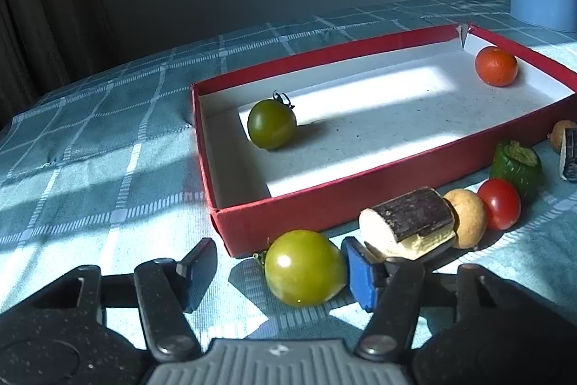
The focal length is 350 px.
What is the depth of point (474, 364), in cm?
4.8
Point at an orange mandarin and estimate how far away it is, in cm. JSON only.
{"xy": [496, 66], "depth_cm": 26.5}
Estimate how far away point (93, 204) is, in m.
0.236
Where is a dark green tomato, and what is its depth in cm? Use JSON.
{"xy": [272, 124], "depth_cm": 23.4}
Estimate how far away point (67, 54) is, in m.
0.968
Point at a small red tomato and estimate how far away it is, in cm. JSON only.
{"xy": [500, 203], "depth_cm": 14.8}
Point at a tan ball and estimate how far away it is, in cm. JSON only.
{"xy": [467, 217], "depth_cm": 14.2}
